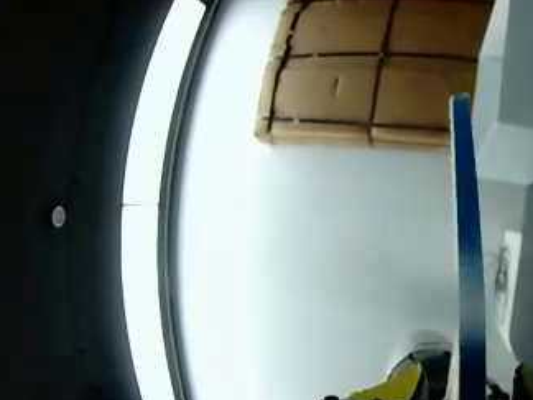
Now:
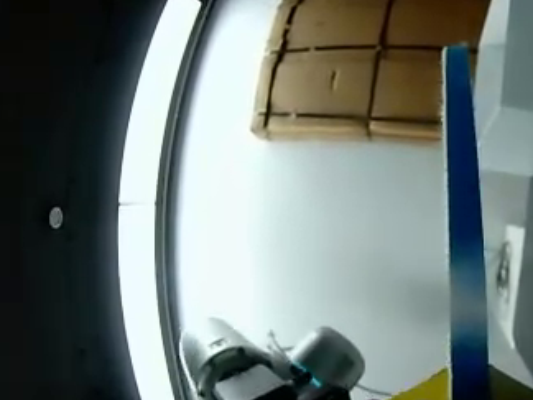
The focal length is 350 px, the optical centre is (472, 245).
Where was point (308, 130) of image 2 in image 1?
[311, 135]
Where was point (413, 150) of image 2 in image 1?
[415, 156]
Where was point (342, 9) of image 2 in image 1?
[346, 15]
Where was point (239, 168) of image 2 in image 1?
[243, 172]
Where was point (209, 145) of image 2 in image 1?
[213, 149]
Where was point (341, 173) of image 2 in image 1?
[344, 178]
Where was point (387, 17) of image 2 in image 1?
[389, 24]
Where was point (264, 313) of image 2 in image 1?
[267, 315]
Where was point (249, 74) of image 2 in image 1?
[253, 79]
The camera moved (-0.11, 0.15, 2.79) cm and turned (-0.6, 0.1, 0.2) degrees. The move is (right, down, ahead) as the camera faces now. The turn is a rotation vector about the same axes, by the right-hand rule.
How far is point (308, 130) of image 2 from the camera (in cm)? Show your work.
Same point in image 1: (311, 135)
Lens distortion: too large to triangulate
Depth by eye ~ 133.0 cm
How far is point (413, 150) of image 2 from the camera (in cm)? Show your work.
Same point in image 1: (415, 156)
Lens distortion: small
Corrected for the turn = (415, 156) rotated by (0.6, -0.1, -0.2) degrees = (414, 152)
Parallax in y = 152 - 150 = 2 px, too small to triangulate
Depth by eye ~ 147.4 cm
